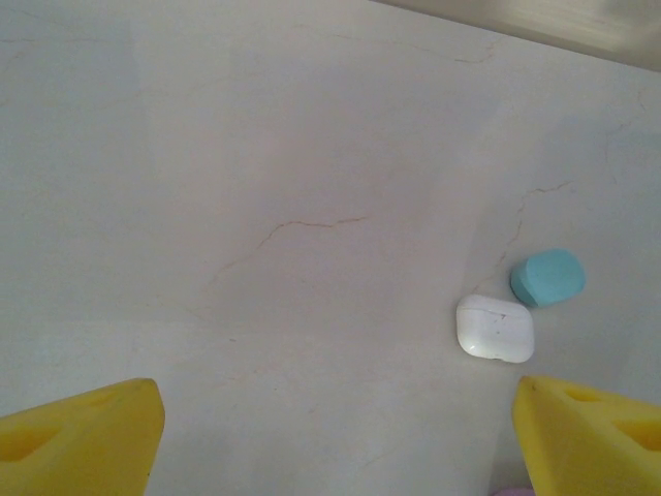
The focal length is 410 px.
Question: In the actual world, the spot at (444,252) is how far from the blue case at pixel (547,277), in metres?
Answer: 0.080

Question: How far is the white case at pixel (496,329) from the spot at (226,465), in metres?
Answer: 0.195

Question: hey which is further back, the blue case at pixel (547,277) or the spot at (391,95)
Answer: spot at (391,95)

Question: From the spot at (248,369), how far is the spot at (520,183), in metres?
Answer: 0.302

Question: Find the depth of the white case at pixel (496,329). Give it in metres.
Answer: 0.284

